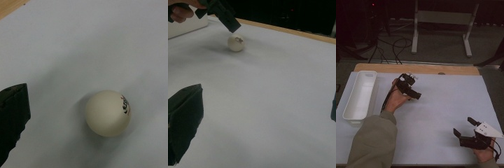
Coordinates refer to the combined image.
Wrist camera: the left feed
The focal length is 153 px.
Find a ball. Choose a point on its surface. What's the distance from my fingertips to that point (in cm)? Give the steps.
Where the fingertips would meet: at (102, 94), depth ~ 11.4 cm
Ball: at (108, 113), depth ~ 11.8 cm
Ahead = object depth - fingertip depth = 11.8 - 11.4 = 0.4 cm
Right of the fingertips ~ 0.5 cm
Down from the fingertips ~ 1.5 cm
Total distance = sqrt(ahead**2 + right**2 + down**2) = sqrt(0.4**2 + 0.5**2 + 1.5**2) = 1.6 cm
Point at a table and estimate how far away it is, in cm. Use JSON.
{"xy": [151, 42], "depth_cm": 17.8}
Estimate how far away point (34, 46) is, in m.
0.18
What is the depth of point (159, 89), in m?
0.16
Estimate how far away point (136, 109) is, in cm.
15.4
